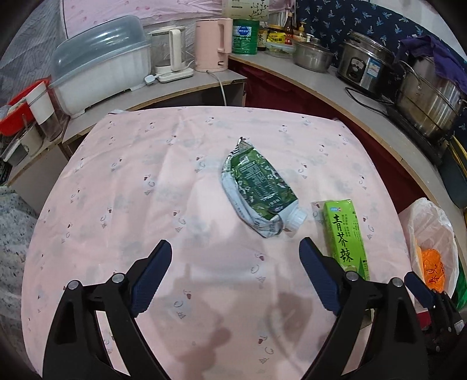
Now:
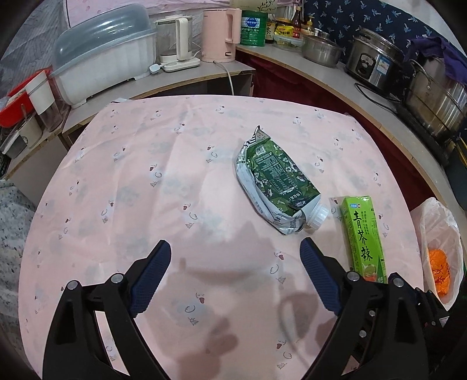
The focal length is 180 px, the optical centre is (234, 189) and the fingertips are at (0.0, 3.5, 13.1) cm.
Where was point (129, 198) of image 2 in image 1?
[125, 206]
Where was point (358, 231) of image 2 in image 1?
[338, 234]
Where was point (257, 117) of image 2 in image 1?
[243, 127]
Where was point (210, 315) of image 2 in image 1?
[202, 316]
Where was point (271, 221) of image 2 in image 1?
[252, 225]
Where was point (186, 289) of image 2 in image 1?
[177, 291]
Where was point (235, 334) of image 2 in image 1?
[225, 334]
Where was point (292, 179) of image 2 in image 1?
[273, 186]
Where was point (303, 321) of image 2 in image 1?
[287, 320]
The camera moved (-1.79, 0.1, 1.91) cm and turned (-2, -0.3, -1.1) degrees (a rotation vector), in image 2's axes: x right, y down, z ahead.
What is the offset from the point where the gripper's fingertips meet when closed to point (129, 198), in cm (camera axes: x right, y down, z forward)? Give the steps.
In image 1: (125, 206)
Lens distortion: too large to triangulate
Depth by eye ~ 20.1 cm
Right of the camera ~ -13.4 cm
Down from the camera ~ 1.2 cm
Offset = (right, down, depth) - fingertips = (-13.4, 1.2, 20.1) - (0.0, 3.5, 13.1) = (-13.4, -2.3, 7.0) cm
Between the fingers? no
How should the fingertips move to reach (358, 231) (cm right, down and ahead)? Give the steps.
In image 1: (338, 234)
Lens distortion: too large to triangulate
Depth by eye ~ 16.5 cm
Right of the camera ~ 14.2 cm
Down from the camera ~ 4.8 cm
Offset = (right, down, depth) - fingertips = (14.2, 4.8, 16.5) - (0.0, 3.5, 13.1) = (14.2, 1.3, 3.4) cm
Between the fingers? no
